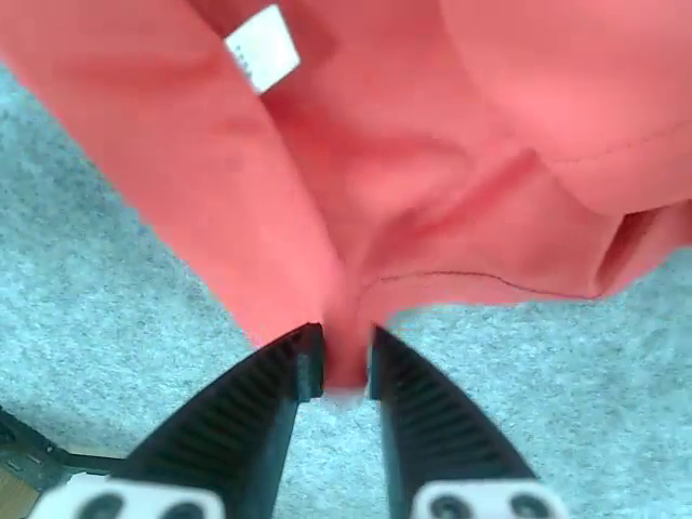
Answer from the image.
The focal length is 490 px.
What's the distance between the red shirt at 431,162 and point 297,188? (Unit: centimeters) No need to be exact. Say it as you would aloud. Four centimetres.
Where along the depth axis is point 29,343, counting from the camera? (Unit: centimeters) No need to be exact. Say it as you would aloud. Twenty centimetres.
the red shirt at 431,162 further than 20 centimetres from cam No.
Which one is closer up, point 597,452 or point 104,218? Point 104,218.
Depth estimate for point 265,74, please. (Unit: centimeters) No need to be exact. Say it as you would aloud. Twelve centimetres.
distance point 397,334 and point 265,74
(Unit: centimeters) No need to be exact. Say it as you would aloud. Ten centimetres.
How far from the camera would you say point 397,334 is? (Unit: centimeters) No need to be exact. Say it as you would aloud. Eighteen centimetres.
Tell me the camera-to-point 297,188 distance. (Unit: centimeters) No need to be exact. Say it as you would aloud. Thirteen centimetres.
